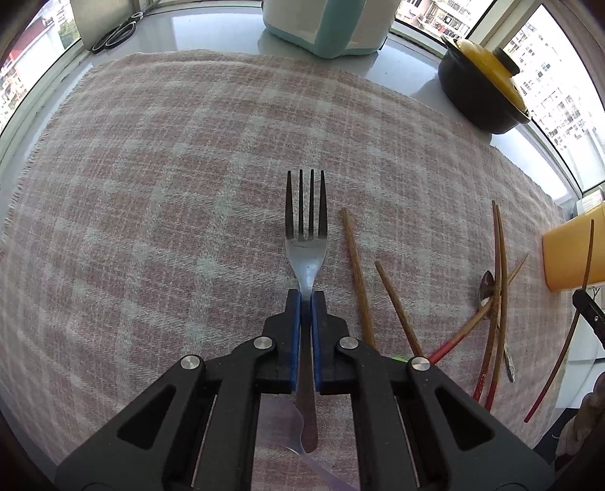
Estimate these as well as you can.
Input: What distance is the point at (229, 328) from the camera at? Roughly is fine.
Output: about 0.12 m
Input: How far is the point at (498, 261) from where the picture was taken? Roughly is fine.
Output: about 0.15 m
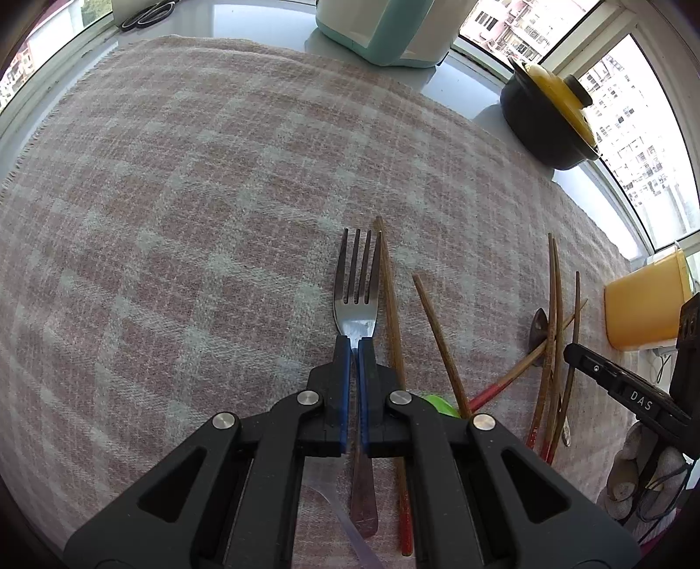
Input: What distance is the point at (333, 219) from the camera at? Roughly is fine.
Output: about 0.15 m
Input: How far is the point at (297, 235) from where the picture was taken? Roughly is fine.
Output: about 0.14 m
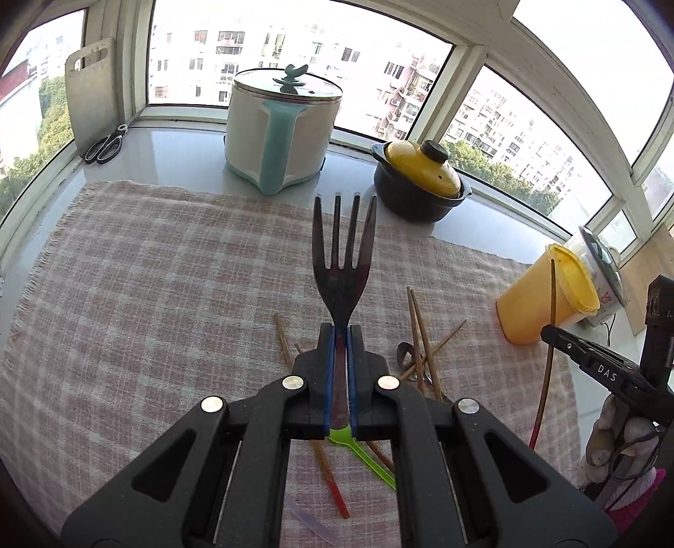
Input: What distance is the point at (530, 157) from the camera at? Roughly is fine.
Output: about 0.53 m
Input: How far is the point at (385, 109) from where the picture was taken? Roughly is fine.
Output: about 0.48 m
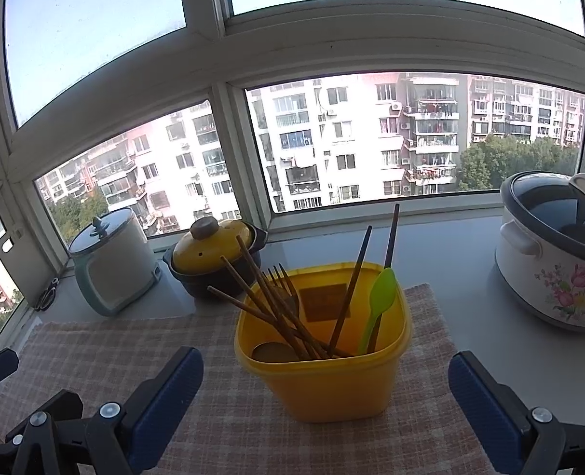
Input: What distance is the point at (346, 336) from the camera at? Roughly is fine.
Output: about 0.33 m
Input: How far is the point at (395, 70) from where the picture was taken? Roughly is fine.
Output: about 0.46 m
